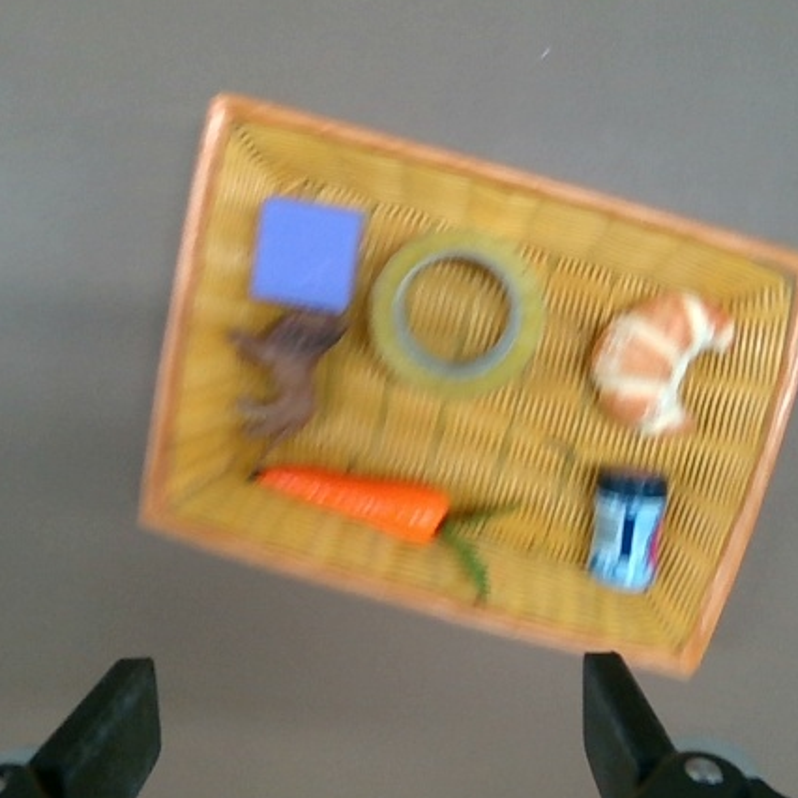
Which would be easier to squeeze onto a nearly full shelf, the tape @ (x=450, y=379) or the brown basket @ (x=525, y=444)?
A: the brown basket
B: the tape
B
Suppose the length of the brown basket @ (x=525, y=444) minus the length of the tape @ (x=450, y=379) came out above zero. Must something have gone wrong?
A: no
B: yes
A
